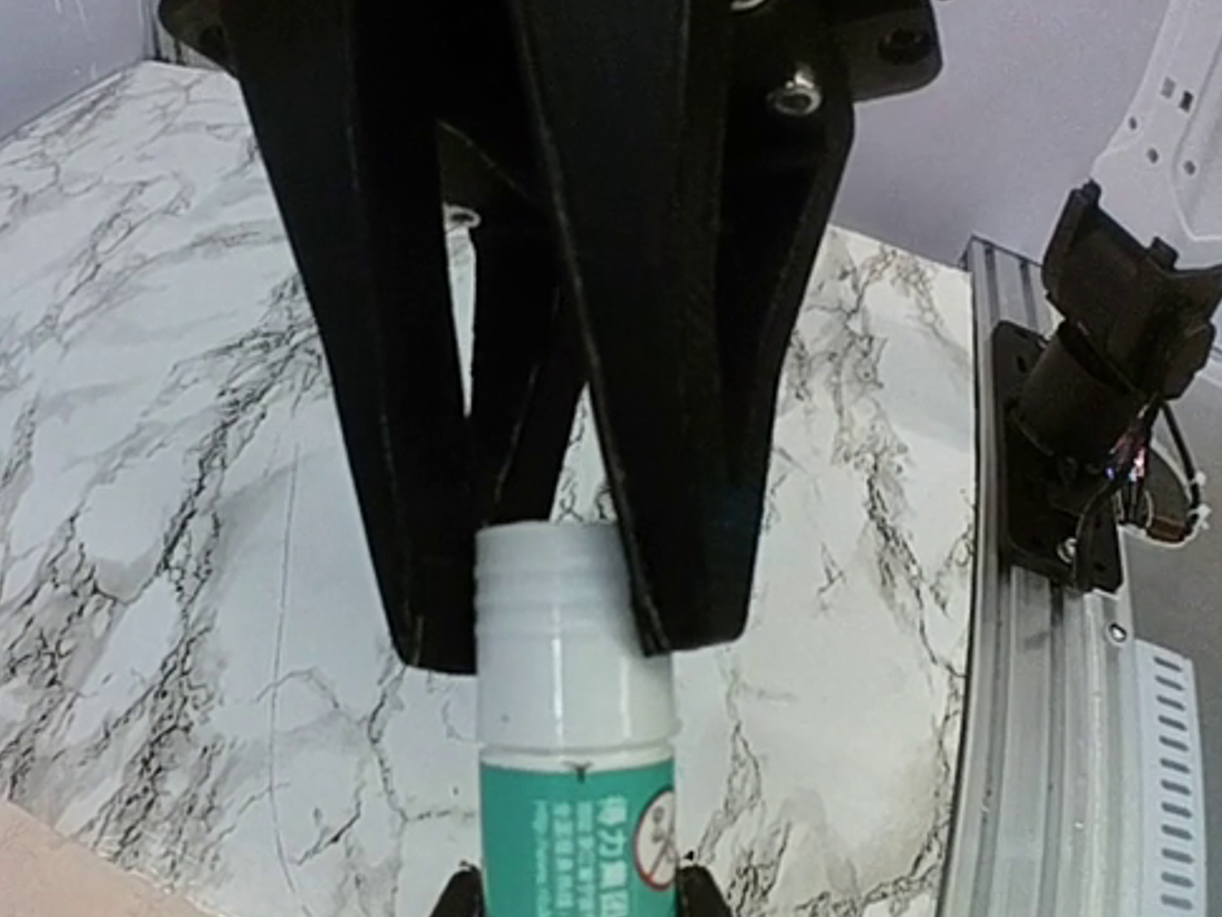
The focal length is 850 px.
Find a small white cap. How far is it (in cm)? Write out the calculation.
Position in the image: (568, 681)
Endpoints: (575, 525), (575, 751)
Span in pixels = 751 - 525 = 226 px
Real span ≈ 2.0 cm
Distance from the camera = focal length × real span / span in pixels = 850 × 2.0 / 226 = 7.5 cm
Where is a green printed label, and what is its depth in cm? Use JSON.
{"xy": [578, 845], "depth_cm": 7.0}
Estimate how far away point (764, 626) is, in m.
0.318
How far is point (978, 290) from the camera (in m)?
0.522
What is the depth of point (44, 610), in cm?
27.9
